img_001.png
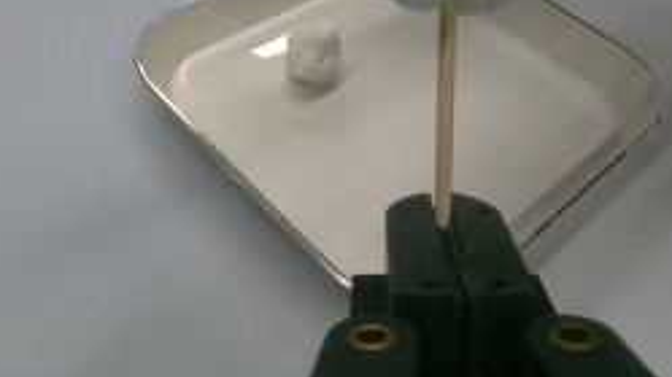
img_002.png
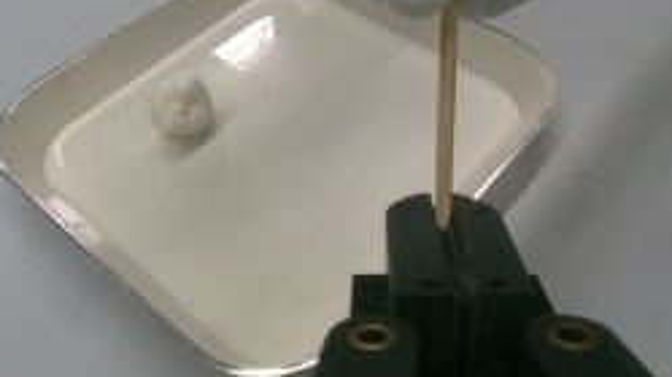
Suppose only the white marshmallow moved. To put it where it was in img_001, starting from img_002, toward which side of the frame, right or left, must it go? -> right
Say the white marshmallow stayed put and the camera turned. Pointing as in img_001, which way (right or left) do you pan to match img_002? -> right
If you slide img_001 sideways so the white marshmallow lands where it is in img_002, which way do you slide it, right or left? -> left
